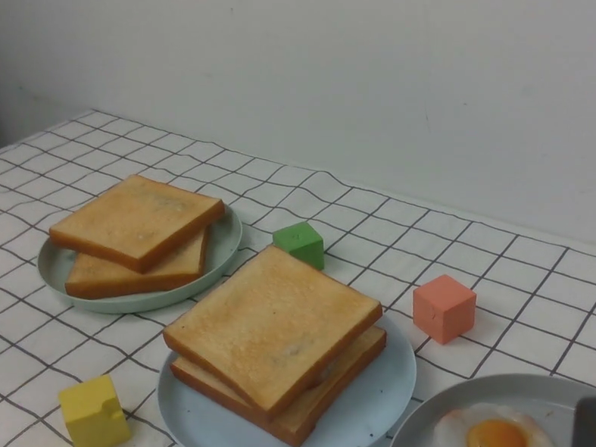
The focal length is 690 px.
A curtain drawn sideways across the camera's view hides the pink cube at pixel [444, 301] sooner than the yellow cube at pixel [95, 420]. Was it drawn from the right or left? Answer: right
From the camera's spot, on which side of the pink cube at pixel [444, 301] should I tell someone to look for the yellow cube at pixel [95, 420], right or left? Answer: left
